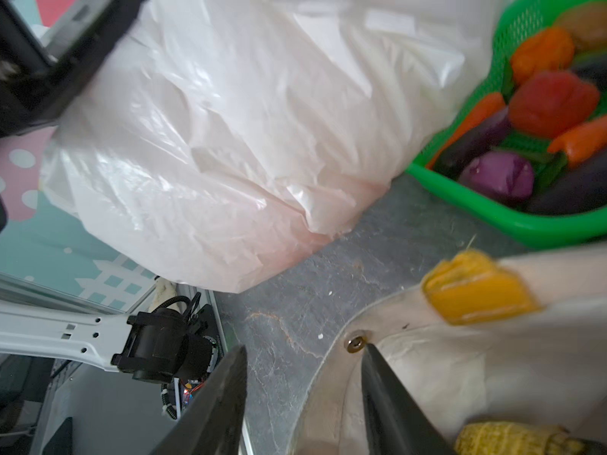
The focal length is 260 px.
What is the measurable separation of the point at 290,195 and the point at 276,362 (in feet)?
1.098

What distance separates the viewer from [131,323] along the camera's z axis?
0.356m

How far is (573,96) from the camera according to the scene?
26.1 centimetres

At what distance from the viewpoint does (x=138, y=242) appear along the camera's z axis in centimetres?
15.4

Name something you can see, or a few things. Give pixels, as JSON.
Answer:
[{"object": "tote", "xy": [577, 355]}]

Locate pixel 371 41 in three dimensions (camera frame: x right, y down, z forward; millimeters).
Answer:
(29, -75, 107)

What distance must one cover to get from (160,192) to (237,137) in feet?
0.168

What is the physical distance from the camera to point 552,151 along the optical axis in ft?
0.920

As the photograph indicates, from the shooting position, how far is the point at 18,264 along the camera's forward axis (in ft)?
1.787

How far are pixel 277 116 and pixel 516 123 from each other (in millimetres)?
342

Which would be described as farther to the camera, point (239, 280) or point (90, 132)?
point (239, 280)

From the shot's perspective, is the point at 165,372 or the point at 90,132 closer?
the point at 90,132

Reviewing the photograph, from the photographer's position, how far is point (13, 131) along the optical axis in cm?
11.4

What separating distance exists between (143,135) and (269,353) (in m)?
0.363

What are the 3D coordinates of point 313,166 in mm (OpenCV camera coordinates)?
(5, -29, 128)

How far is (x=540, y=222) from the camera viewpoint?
7.84 inches

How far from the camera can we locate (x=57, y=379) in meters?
0.733

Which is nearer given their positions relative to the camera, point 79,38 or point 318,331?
point 79,38
